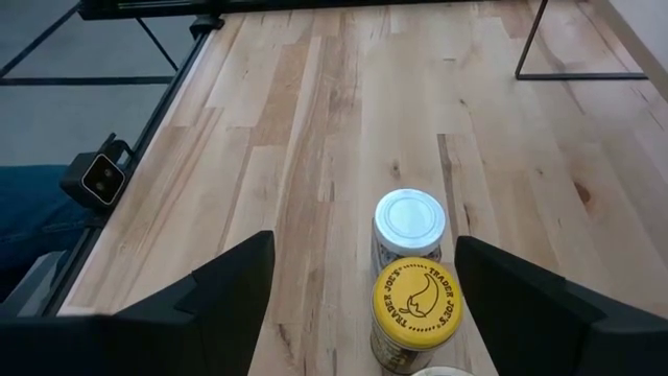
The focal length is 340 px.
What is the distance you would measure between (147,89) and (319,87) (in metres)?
1.754

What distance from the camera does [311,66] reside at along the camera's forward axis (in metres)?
0.510

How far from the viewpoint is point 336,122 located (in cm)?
43.0

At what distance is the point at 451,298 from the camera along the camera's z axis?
0.181 metres

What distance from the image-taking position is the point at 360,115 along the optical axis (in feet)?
1.425

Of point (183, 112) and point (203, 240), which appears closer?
point (203, 240)

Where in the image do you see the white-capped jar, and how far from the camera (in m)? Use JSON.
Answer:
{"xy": [409, 226], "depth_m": 0.211}

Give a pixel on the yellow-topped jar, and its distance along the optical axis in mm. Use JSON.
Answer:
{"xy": [418, 298], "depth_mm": 181}

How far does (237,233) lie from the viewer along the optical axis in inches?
13.56

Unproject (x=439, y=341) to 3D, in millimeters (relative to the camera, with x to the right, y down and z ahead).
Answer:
(54, 77, 172)

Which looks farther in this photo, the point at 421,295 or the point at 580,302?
the point at 421,295

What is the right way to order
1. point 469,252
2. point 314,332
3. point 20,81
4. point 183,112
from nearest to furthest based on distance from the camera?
point 469,252, point 314,332, point 183,112, point 20,81

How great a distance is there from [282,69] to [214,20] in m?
0.216

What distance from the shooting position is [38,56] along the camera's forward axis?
2168 millimetres

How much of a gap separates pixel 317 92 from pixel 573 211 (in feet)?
1.098

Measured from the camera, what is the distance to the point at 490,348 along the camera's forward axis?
88 millimetres

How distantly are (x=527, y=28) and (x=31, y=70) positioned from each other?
107.43 inches

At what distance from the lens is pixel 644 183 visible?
0.340 metres

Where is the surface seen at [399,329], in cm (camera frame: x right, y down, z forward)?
(3.4, 7.2, 17.5)
